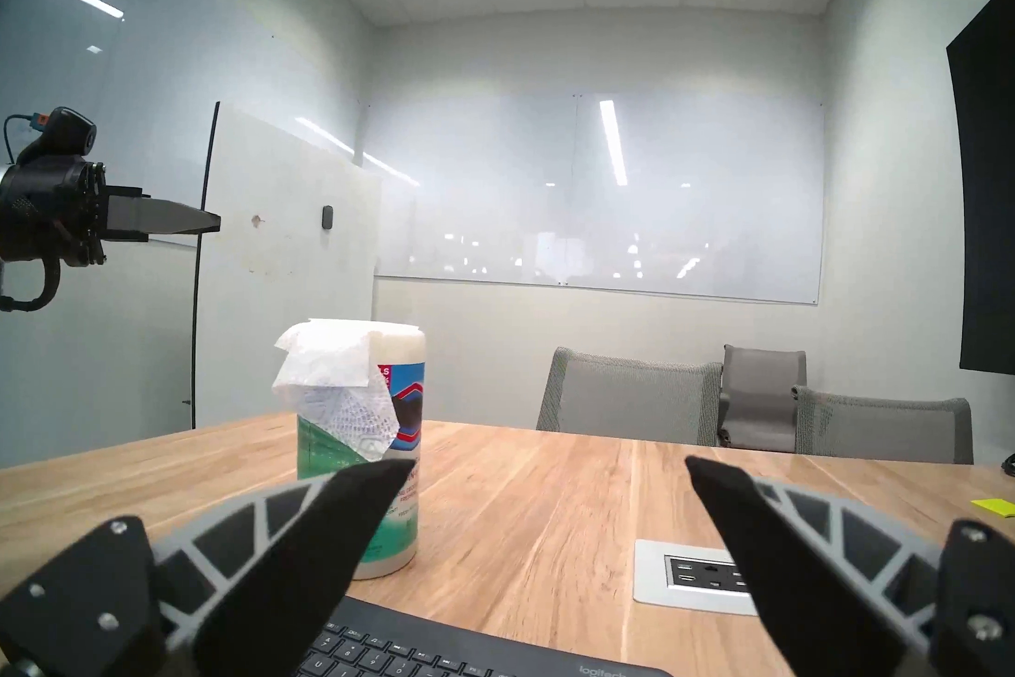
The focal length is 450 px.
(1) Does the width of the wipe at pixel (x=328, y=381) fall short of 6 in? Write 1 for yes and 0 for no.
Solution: 1
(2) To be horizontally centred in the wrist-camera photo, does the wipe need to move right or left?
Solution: right
